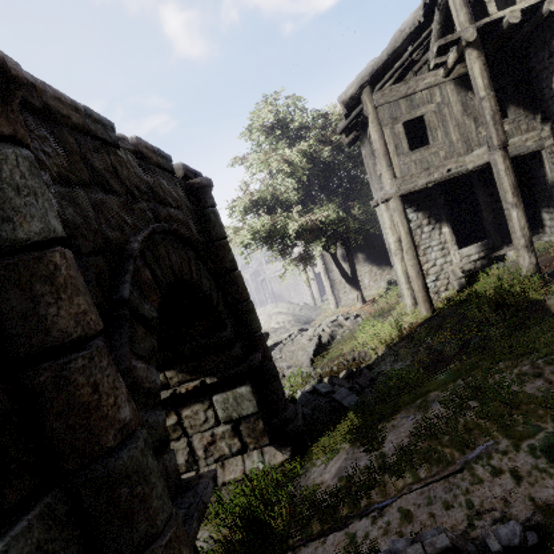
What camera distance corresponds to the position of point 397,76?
14.3 m

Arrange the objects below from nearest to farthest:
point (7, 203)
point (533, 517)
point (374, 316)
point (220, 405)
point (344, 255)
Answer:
point (7, 203) → point (533, 517) → point (220, 405) → point (374, 316) → point (344, 255)

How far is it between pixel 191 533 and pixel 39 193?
254 cm

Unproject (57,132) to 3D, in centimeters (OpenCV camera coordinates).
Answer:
(-189, -127, 387)

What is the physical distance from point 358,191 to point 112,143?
2033 centimetres

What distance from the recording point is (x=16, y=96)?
9.12 feet

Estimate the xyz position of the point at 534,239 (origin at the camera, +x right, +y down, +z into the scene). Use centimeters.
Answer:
(912, -134, 1420)

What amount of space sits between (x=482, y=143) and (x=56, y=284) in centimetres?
1282

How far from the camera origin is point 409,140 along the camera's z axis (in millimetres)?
16929

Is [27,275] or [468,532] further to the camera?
[468,532]

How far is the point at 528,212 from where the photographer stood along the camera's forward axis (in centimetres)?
1410

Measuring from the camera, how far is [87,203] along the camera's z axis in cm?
397

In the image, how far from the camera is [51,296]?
2580mm

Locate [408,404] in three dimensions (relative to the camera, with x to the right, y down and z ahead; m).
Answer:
(2.28, 2.16, 7.18)

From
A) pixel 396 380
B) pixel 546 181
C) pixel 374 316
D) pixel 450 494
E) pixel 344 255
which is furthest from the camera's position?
pixel 344 255

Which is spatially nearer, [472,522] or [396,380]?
[472,522]

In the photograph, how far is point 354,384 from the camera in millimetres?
10458

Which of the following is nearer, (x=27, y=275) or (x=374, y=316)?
(x=27, y=275)

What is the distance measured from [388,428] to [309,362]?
8979mm

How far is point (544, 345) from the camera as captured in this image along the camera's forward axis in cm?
626

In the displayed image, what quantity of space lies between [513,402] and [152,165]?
5975 mm

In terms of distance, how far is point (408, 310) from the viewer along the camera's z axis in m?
15.1

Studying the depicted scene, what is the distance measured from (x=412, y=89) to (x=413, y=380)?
8.73 metres
